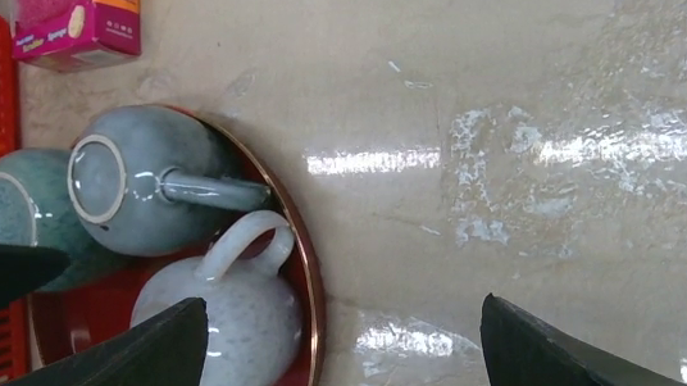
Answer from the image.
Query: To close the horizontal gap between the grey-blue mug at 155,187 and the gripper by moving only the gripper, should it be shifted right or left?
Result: left
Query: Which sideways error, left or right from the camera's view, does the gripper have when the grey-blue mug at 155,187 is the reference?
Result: right
